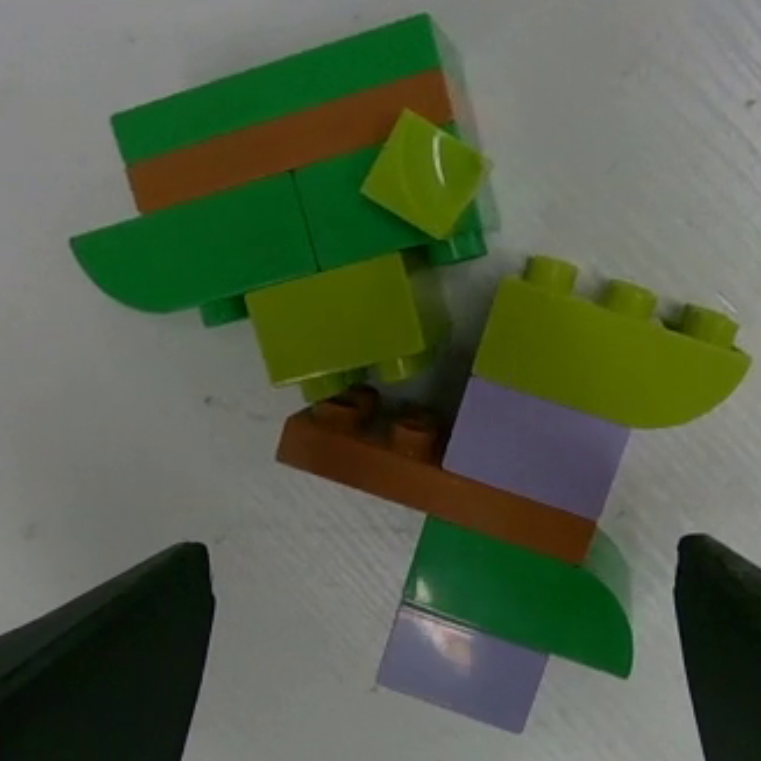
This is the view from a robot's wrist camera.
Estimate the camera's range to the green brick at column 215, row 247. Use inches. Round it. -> About 7 in
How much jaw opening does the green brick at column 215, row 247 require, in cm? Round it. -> About 2 cm
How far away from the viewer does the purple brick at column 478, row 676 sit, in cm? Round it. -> About 19 cm
